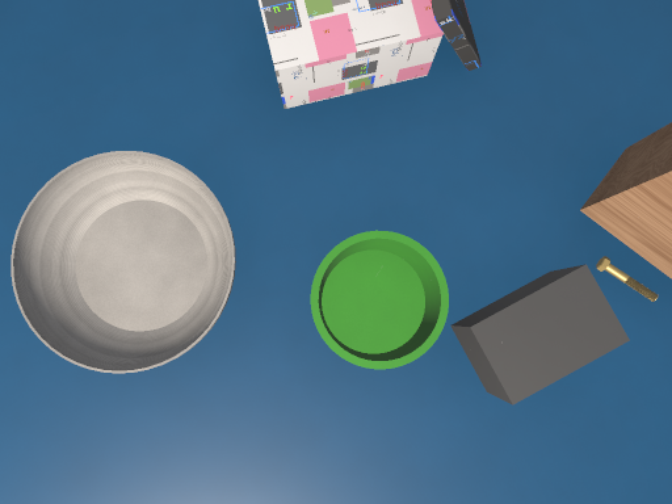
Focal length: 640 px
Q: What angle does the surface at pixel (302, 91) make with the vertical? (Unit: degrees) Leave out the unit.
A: 0
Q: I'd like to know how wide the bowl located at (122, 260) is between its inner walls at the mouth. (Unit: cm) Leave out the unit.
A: 11.3
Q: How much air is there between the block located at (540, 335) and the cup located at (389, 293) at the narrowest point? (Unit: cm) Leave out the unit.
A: 1.3
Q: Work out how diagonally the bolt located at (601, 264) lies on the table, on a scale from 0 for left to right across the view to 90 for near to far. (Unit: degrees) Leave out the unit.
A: 34
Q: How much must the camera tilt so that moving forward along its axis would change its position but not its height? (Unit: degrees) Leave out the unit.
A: 84
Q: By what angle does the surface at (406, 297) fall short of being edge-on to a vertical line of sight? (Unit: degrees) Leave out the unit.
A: 90
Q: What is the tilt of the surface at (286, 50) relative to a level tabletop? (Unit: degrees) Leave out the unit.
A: 0
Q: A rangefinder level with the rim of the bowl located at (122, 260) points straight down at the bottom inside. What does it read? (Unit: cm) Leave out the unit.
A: 3.2
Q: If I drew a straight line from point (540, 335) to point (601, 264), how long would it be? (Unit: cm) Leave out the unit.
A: 7.8
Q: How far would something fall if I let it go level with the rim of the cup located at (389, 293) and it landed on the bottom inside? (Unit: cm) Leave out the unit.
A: 4.9
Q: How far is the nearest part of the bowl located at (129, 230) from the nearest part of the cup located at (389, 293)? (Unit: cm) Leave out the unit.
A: 4.1
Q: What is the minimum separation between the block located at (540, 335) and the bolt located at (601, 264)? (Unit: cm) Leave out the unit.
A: 2.3
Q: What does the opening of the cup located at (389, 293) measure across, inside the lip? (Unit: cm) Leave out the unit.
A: 5.9
